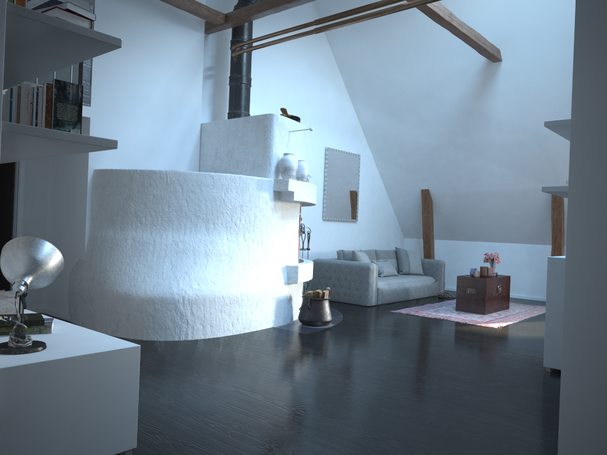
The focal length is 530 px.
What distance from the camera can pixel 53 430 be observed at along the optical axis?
2118 millimetres

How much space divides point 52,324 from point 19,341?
14.2 inches

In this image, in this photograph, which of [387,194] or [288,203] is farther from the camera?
[387,194]

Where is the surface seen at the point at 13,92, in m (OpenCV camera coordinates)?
(-1.29, -0.60, 2.33)

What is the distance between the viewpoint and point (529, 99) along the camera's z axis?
292 inches

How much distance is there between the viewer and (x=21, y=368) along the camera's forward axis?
2019 millimetres

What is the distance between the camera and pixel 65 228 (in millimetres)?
5654

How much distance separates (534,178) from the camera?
819 cm

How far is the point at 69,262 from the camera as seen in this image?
18.3ft

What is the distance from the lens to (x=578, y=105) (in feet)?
7.45

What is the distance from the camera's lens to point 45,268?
2.29m

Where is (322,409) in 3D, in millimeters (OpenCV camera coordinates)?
(111, 1082, 3130)

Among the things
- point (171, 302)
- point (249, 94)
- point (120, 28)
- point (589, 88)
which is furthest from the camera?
point (249, 94)

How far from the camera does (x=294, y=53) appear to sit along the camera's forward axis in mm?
7969

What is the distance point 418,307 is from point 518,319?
1.34 metres

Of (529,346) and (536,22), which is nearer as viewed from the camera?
(529,346)

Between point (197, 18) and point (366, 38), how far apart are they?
2.92m

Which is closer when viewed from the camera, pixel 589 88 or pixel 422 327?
pixel 589 88

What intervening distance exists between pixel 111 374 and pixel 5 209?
5410 mm

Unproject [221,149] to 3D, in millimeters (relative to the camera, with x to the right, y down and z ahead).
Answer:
(-959, -917, 6187)

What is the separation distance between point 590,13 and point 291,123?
400cm

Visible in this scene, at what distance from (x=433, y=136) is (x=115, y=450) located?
746cm

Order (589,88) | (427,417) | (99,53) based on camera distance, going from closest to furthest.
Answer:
1. (589,88)
2. (99,53)
3. (427,417)
